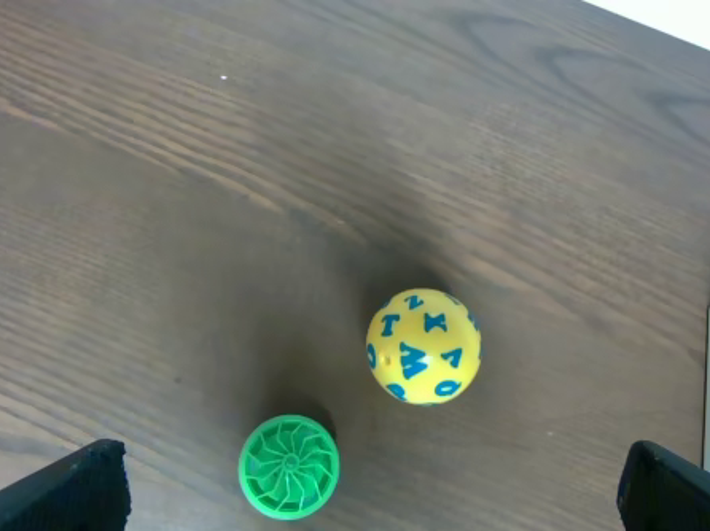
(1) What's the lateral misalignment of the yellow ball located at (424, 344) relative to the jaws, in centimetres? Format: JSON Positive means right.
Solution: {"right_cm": 2.9}
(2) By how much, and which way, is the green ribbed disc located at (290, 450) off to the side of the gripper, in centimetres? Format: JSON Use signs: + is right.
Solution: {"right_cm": -3.9}
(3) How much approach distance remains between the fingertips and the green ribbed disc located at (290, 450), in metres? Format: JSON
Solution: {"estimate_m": 0.131}
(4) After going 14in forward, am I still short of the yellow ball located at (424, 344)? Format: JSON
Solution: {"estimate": false}
